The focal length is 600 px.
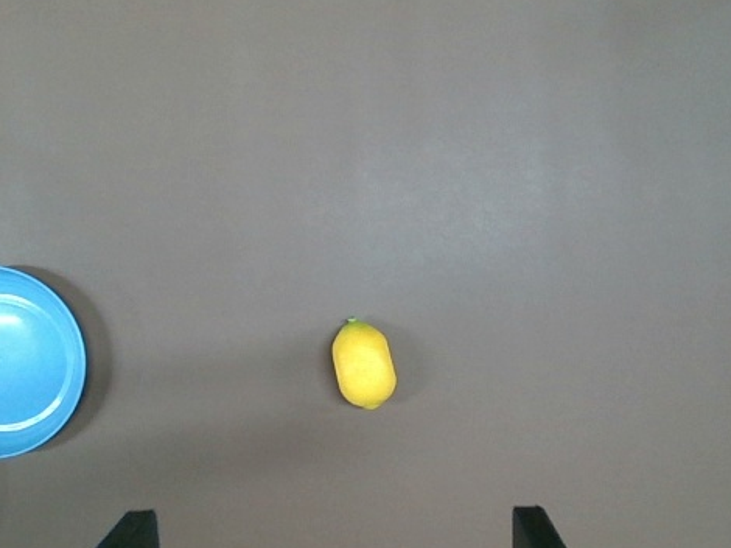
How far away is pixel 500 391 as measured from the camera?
635 mm

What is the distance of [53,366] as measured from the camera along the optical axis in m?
0.62

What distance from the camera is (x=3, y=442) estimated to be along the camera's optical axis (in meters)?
0.61

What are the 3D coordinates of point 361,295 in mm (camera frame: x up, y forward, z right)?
(-22, 635, -4)

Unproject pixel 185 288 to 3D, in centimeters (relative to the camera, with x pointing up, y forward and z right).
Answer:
(-1.6, 63.4, -18.8)

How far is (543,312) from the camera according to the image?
635 millimetres

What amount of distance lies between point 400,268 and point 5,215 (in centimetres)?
41.6

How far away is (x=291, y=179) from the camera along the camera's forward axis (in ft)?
2.08

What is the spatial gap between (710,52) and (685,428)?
403 millimetres

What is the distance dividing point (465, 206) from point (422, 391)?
20.1 cm

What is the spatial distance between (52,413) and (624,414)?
1.971ft

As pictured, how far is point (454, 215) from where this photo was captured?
0.64m

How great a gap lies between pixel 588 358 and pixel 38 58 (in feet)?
2.16

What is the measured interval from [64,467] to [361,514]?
0.32 metres

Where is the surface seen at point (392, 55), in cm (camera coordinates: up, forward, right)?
(22.7, 63.4, 2.9)

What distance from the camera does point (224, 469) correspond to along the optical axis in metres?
0.63

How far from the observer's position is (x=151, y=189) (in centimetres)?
63.4

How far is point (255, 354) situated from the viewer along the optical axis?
635mm
